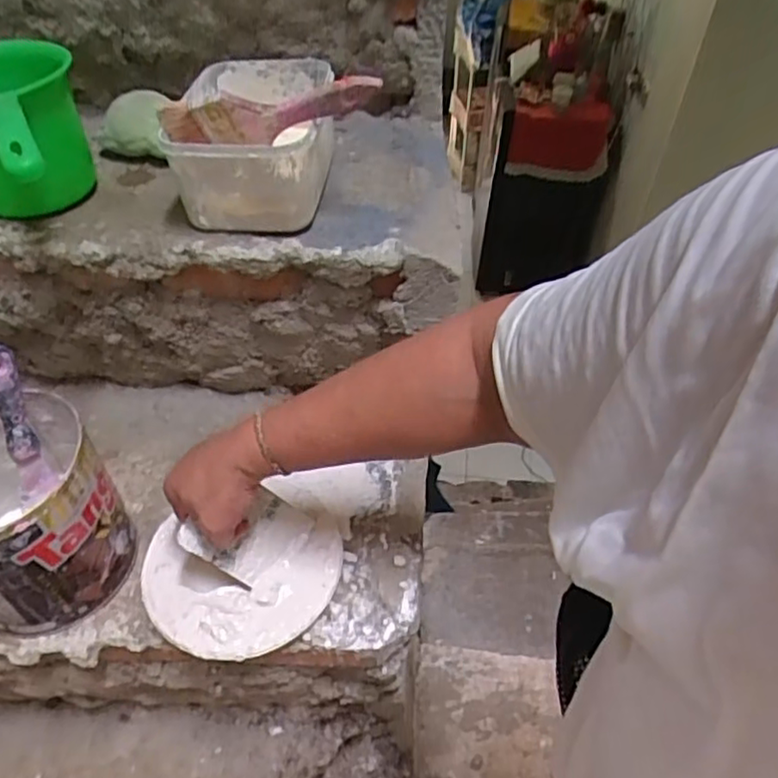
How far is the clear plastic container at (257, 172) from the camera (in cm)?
62.1
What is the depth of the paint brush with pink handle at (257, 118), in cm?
54.8
